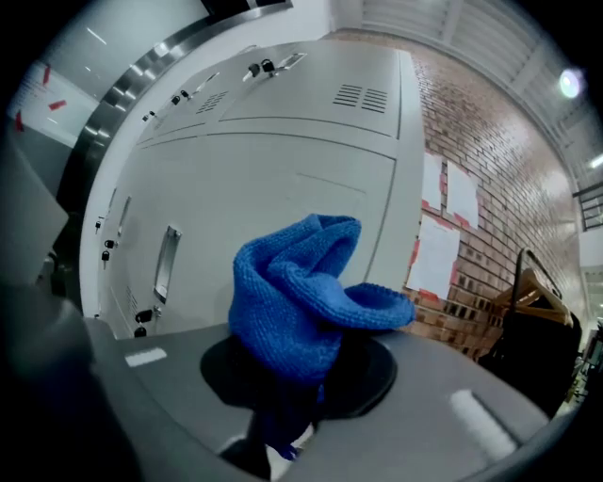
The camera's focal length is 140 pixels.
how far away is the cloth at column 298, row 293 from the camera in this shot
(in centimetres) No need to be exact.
6cm or so.
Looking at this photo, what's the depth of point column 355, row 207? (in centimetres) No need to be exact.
It's about 11cm away.
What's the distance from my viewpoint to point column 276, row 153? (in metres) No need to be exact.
Its depth is about 0.14m.
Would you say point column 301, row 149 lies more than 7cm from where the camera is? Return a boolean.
True
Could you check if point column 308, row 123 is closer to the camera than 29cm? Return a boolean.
True
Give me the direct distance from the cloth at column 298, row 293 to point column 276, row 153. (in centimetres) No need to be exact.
Best guess: 14cm.
